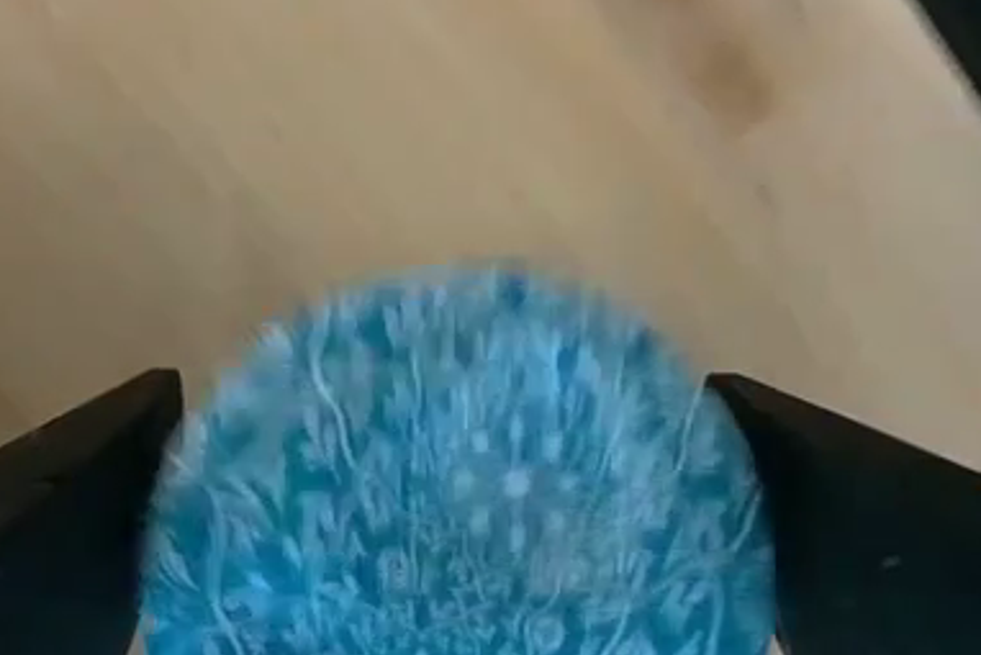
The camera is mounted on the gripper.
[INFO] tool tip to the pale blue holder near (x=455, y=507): 3 cm
